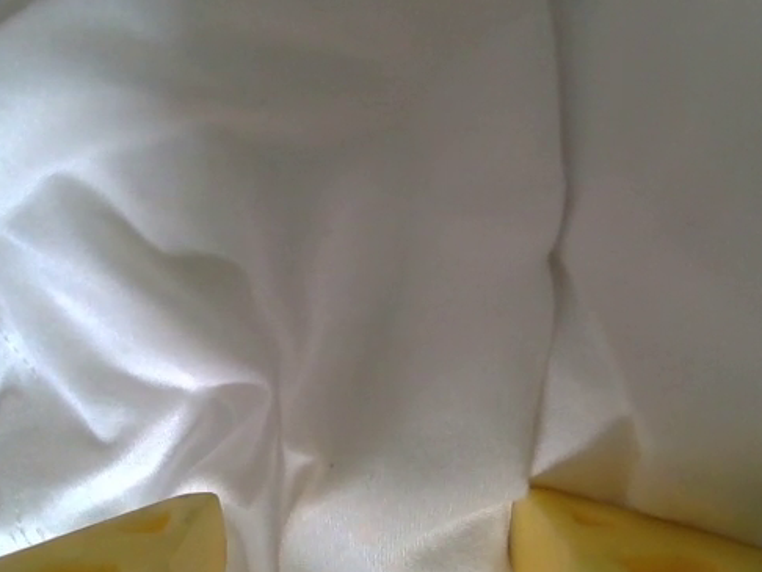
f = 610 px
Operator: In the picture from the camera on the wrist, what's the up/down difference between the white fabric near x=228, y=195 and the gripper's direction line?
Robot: Nudge it 4.2 cm up.
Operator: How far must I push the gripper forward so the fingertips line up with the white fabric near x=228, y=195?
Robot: About 3.0 cm.
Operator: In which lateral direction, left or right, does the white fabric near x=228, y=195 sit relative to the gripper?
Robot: left
